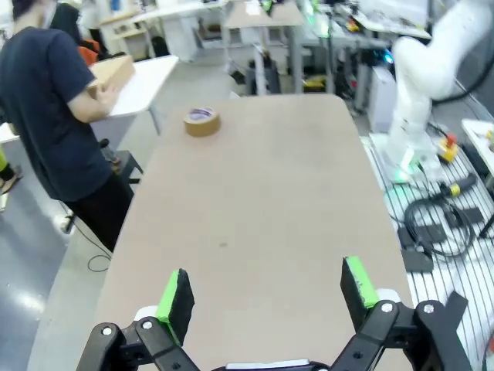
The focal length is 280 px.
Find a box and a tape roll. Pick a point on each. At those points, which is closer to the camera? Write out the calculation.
Box: at (116, 71), depth ~ 112.5 cm
Tape roll: at (203, 123), depth ~ 78.2 cm
Comparison: 78.2 < 112.5
Closer: tape roll
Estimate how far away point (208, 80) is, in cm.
327.3
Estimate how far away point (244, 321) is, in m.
0.435
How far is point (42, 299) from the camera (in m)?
1.379
